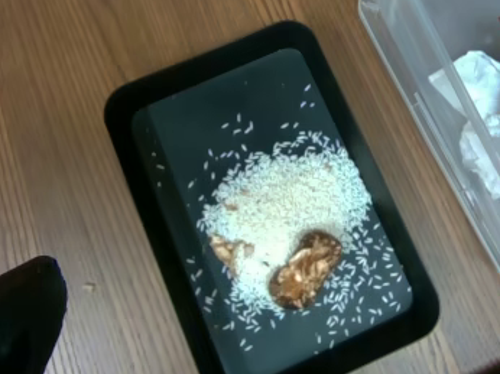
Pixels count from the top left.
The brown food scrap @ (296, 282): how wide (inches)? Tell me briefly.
The physical width of the brown food scrap @ (296, 282) comes out to 1.3 inches.
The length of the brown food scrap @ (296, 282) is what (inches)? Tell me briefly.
The longest side of the brown food scrap @ (296, 282) is approximately 2.7 inches.
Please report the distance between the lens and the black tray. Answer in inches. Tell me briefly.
From the lens, the black tray is about 16.7 inches away.
